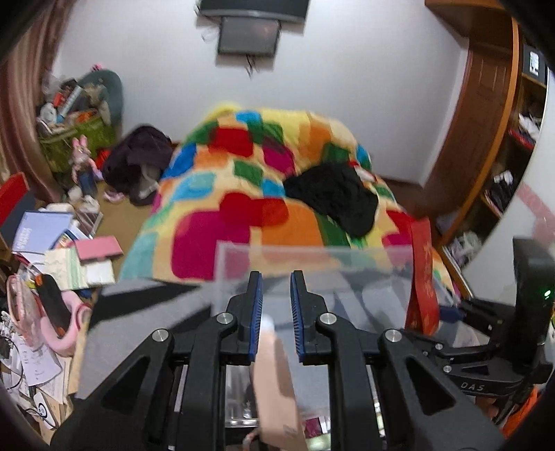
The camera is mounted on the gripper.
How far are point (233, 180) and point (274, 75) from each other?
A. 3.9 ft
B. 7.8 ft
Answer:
A. 3.9 ft
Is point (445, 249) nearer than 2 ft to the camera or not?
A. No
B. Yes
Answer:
A. No
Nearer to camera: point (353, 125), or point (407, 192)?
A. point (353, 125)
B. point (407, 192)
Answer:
A. point (353, 125)
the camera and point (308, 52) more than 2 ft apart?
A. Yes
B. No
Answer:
A. Yes
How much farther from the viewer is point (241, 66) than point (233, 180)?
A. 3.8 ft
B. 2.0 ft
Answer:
B. 2.0 ft
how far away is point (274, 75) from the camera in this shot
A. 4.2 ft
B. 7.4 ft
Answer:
A. 4.2 ft
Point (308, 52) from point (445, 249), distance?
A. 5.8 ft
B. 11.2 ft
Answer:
A. 5.8 ft
